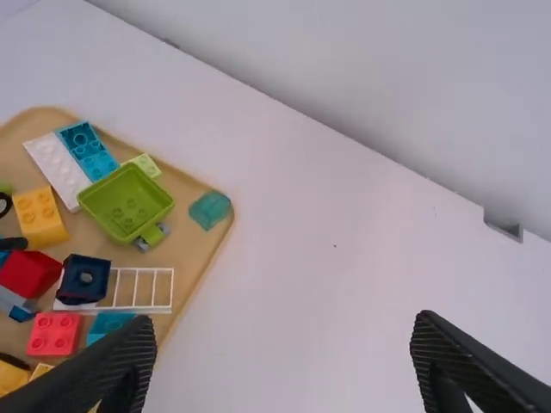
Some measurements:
How far do the arm's fingertips sit from the green tub-shaped block @ (126, 204)?
About 0.291 metres
How far do the arm's fingertips sit from the dark blue block @ (83, 279)?
About 0.241 metres
How far do the arm's fingertips sit from the red block @ (54, 334)?
About 0.265 metres
